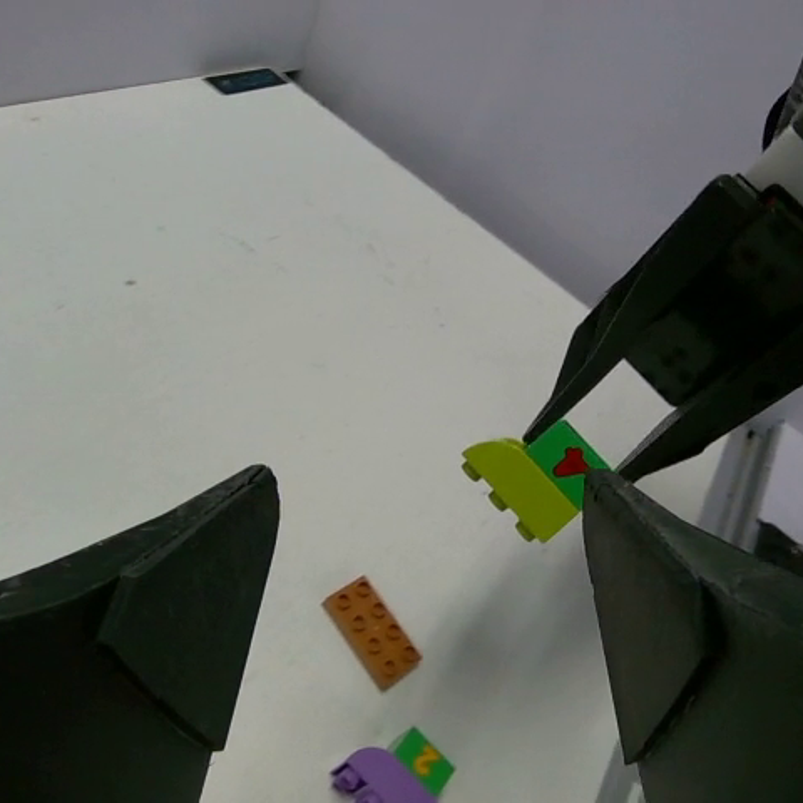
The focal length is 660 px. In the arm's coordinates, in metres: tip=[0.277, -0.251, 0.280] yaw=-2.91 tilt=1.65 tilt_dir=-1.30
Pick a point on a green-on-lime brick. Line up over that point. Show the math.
Green-on-lime brick: at (561, 452)
Spot straight below the gripper: (221, 785)
Error right in the image: about 0.074 m
Error up in the image: about 0.072 m
Image right, in the arm's axes = (cos(yaw), sin(yaw)) = (cos(-2.91), sin(-2.91)) = (-0.973, -0.230)
Image up, in the arm's axes = (-sin(yaw), cos(yaw)) = (0.230, -0.973)
Move = error right * image right + error up * image up = 0.074 * (-0.973, -0.230) + 0.072 * (0.230, -0.973) = (-0.055, -0.087) m
Target = tip + move = (0.277, -0.251) + (-0.055, -0.087) = (0.222, -0.338) m
Distance to move = sqrt((-0.055)^2 + (-0.087)^2) = 0.103 m
Already lined up (within 0.02 m)? 0.103 >= 0.02, so no
